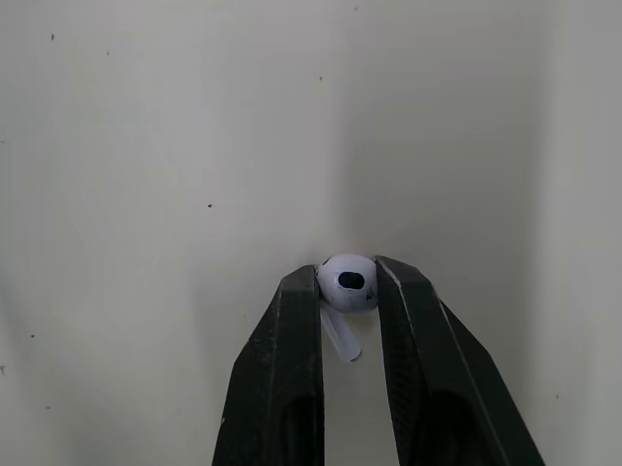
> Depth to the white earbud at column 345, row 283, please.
Close to 91 millimeters.
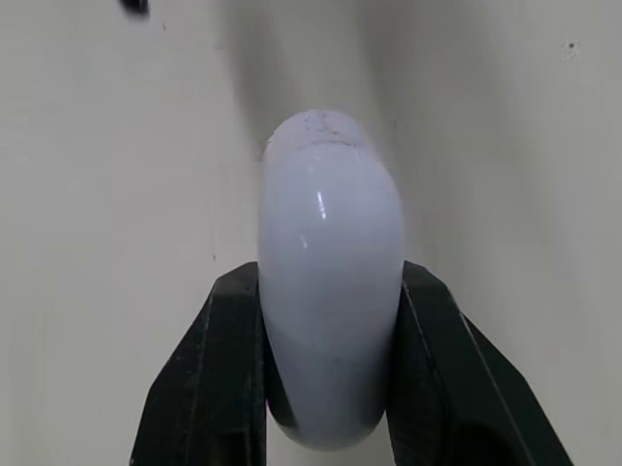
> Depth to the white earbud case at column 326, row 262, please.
Close to 65 millimeters.
